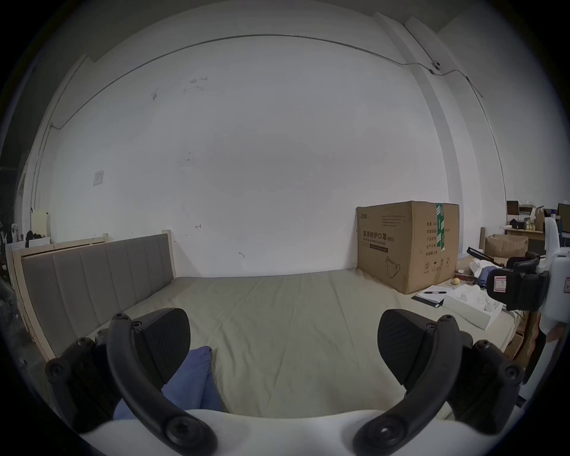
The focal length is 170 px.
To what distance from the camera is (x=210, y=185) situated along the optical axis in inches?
46.15

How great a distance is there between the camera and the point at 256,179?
1.205m

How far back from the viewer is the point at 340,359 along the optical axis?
14.97 inches

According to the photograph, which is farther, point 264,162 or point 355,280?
point 264,162

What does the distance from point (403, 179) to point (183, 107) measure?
2155mm

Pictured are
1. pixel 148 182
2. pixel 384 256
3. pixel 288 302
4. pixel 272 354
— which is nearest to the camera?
pixel 272 354

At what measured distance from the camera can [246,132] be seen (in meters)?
1.176

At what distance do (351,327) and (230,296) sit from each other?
635 millimetres

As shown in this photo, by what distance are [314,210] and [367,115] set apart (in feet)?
3.571

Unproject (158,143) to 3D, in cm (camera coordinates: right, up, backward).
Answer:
(-112.0, 75.8, -109.4)

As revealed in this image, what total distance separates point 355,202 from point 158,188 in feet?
5.357

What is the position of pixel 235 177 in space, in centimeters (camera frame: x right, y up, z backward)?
(-37.4, 38.8, -118.9)

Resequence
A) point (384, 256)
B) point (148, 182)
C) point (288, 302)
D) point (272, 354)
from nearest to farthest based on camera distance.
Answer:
point (272, 354)
point (288, 302)
point (384, 256)
point (148, 182)

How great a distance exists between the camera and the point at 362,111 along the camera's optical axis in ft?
4.071

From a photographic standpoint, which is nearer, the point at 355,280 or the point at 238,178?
the point at 355,280

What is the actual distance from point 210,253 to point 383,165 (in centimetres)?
163.8

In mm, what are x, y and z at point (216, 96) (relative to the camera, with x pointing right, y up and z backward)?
(-618, 1201, -1131)

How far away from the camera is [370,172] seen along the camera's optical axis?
4.185 feet

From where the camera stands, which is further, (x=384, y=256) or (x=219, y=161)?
(x=219, y=161)

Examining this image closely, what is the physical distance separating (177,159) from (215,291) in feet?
3.537

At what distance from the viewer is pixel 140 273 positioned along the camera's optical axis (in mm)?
720

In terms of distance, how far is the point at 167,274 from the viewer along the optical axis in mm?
1023

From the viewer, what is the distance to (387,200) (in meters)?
1.297
